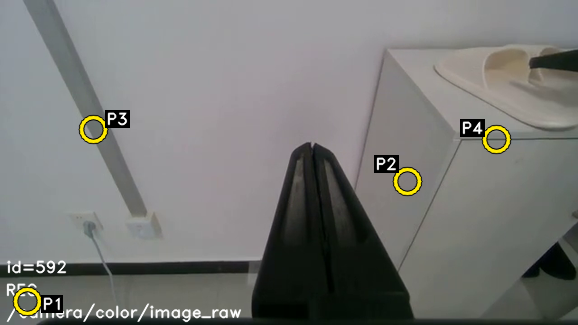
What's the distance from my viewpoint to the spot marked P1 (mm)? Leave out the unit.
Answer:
958
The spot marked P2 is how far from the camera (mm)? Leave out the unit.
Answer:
499
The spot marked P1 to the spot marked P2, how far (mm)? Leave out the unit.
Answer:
1234
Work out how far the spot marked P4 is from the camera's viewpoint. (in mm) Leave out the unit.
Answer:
364
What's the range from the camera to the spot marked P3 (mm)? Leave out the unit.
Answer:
645
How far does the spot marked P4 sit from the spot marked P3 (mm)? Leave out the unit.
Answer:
753
